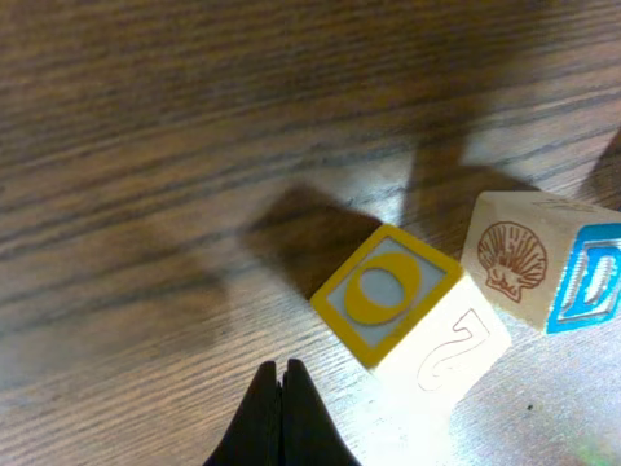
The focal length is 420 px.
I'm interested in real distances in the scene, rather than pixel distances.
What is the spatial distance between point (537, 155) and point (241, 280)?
0.317ft

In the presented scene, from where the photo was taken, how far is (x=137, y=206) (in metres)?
0.084

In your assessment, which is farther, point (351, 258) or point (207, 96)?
point (351, 258)

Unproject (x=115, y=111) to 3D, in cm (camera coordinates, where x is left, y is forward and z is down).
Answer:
(3.7, 7.7, -2.3)

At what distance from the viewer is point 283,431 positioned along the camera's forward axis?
6.6 centimetres

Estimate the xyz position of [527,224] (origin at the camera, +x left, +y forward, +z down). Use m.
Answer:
(-0.056, 0.112, -0.002)

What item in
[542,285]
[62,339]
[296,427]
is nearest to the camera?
[296,427]

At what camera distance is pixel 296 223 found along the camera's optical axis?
102mm

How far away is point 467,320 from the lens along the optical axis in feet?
0.321

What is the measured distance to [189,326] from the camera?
98 millimetres

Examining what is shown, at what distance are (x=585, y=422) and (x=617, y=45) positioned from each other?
17.3 cm

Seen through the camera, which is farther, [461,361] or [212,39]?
[461,361]

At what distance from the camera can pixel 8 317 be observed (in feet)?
0.262

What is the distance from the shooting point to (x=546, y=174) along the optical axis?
135 millimetres

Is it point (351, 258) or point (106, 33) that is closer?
point (106, 33)

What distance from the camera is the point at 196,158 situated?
8.6cm

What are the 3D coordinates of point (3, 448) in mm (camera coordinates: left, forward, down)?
(68, 88, 48)

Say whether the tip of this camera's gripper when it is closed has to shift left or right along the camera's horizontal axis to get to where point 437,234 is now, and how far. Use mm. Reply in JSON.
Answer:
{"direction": "right", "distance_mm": 43}

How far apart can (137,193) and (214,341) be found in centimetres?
4.1

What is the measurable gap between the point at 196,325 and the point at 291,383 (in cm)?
3.1

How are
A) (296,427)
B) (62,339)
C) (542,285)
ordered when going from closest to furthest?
(296,427) → (62,339) → (542,285)

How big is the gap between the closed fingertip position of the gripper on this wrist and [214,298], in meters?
0.025

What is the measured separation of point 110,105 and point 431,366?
3.43 inches

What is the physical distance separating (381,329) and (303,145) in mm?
45

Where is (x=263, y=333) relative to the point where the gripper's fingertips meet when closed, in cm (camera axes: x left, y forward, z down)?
(0.6, 1.3, -0.8)

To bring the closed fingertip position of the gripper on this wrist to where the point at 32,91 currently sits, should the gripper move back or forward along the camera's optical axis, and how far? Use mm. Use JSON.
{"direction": "back", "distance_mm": 25}

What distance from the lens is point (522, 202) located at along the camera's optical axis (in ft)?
0.395
